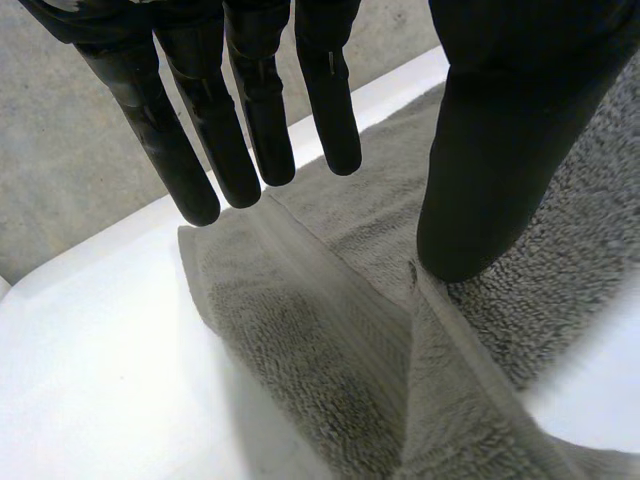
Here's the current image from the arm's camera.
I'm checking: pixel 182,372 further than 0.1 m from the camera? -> Yep
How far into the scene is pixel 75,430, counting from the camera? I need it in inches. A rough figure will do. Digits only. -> 9
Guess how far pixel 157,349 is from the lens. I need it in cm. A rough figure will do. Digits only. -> 27
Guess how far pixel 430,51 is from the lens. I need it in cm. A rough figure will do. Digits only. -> 73
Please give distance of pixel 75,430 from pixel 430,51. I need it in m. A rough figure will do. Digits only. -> 0.77
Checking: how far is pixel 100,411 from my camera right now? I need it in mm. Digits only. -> 237
